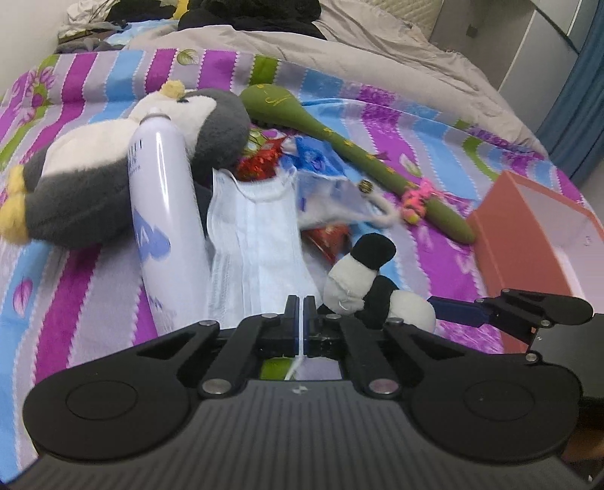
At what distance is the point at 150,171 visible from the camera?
0.204 meters

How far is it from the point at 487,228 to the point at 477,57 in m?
2.026

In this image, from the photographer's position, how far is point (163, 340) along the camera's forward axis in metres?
0.078

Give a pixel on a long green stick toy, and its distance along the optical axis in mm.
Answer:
[340, 143], 404 mm

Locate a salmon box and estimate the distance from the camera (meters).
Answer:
[529, 234], 0.256 meters

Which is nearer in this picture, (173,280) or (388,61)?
(173,280)

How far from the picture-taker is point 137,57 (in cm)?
40.1

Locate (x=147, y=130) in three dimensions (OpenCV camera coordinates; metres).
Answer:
(-0.138, -0.101, 0.210)

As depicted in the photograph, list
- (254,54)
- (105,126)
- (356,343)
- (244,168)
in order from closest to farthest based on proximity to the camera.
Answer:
(356,343), (105,126), (244,168), (254,54)

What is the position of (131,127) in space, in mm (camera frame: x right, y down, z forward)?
(-178, -122, 238)

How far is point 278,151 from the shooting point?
33.3cm

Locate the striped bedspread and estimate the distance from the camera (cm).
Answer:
(75,302), 20.8 cm

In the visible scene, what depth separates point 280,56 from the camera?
18.19 inches

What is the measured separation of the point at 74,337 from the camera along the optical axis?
18.6 centimetres

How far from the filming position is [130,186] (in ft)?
0.679

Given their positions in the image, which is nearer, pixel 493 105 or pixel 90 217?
pixel 90 217

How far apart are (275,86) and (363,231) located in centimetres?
30.9

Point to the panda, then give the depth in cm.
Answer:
(355, 287), 21.9 cm

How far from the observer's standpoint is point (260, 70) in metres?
0.460

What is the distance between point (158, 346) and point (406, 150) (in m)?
0.491

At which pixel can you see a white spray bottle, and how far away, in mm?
(166, 211), 202 mm

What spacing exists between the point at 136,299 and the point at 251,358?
211 millimetres

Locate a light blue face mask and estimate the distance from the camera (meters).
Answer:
[260,234], 0.272 meters
